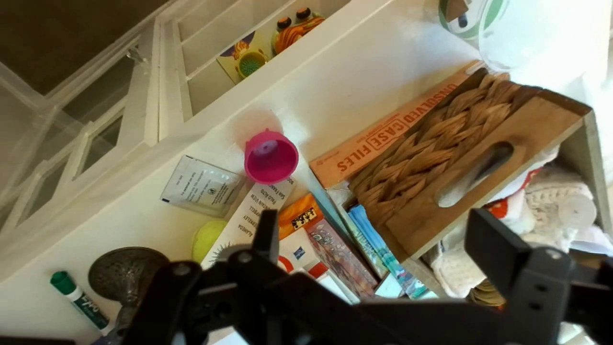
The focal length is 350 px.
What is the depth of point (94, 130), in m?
0.667
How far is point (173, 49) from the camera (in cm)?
86.2
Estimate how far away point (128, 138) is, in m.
0.507
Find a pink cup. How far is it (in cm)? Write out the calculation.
Location: (271, 160)
Edges: (271, 131), (271, 184)
Size in the image = 184 - 131 = 53 px
Actual size ≈ 5.9 cm
Distance from the camera = focal length × actual size / size in the image = 350 × 5.9 / 53 = 39.0 cm
